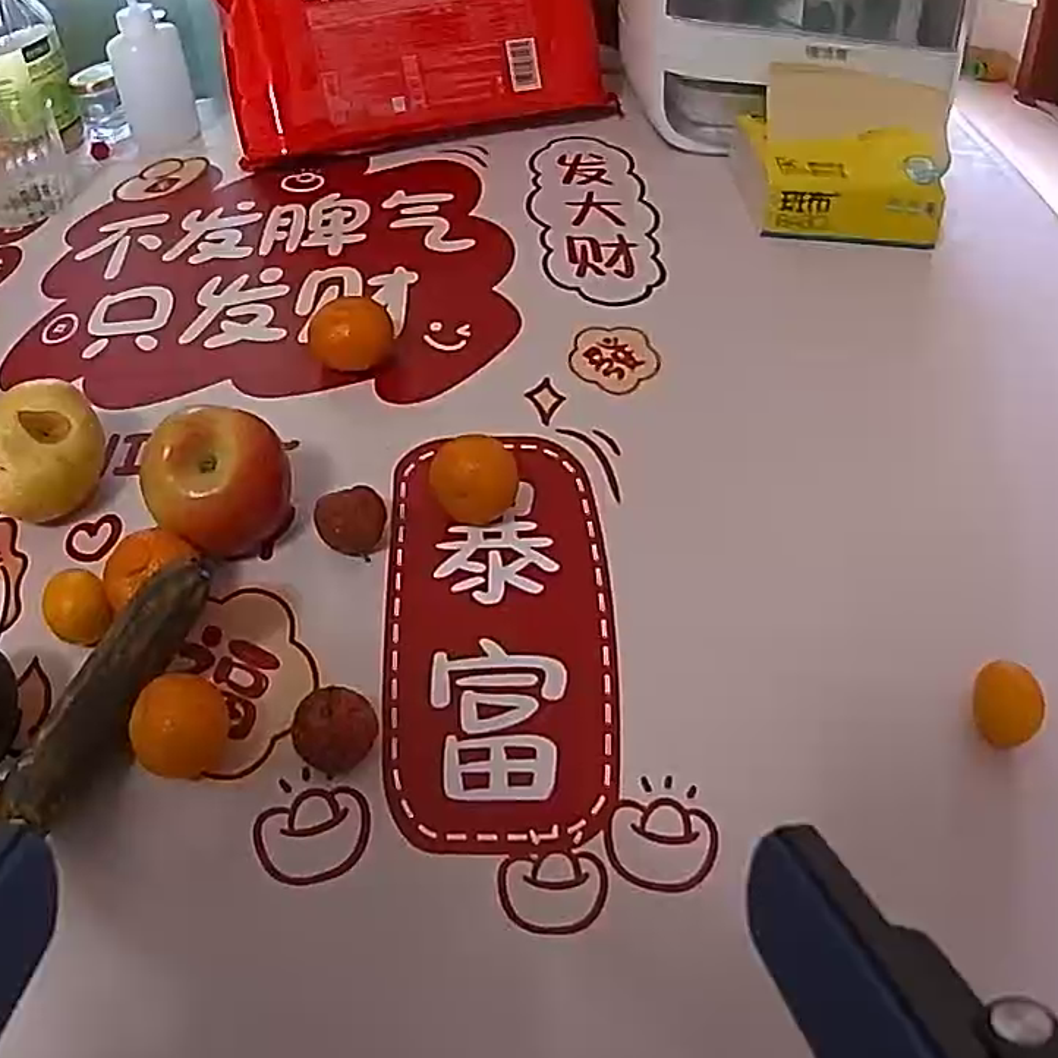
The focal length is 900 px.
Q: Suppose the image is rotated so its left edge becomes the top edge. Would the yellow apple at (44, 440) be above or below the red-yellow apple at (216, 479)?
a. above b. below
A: a
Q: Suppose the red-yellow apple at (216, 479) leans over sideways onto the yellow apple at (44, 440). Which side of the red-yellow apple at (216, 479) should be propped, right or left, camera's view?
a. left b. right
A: a
